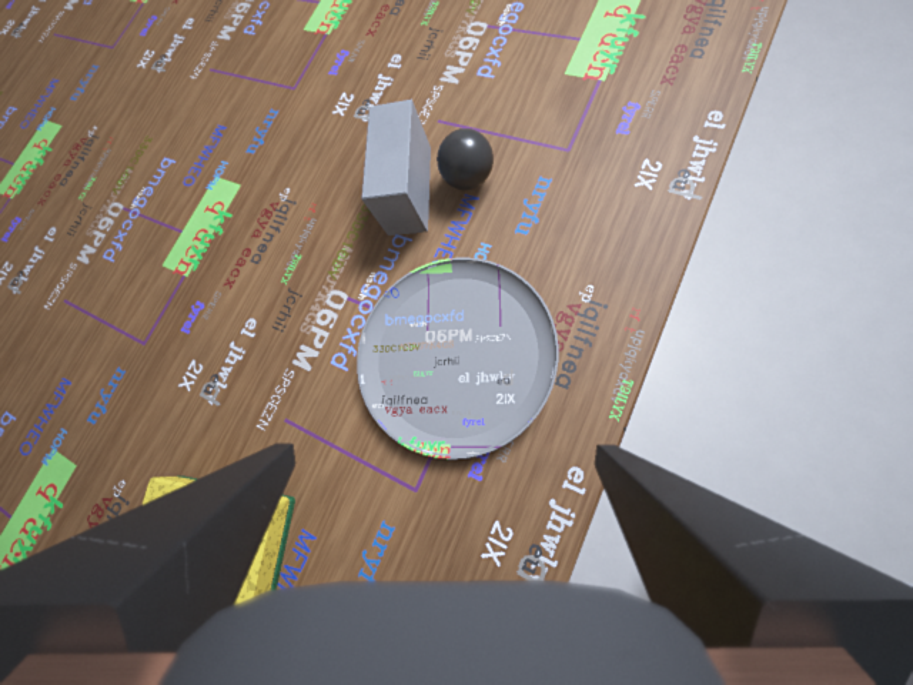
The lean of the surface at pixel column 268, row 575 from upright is 1°.
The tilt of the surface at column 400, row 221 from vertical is 0°.
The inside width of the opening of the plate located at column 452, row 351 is 13.0 centimeters.
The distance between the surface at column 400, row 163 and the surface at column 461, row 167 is 4.0 centimeters.
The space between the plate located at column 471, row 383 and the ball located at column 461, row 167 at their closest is 5.1 centimeters.
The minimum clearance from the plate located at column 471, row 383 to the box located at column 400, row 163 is 3.0 centimeters.
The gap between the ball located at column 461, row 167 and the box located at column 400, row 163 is 1.2 centimeters.
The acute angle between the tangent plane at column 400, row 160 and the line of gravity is 88°.
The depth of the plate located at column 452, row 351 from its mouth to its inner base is 0.7 centimeters.
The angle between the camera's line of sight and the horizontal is 70°.
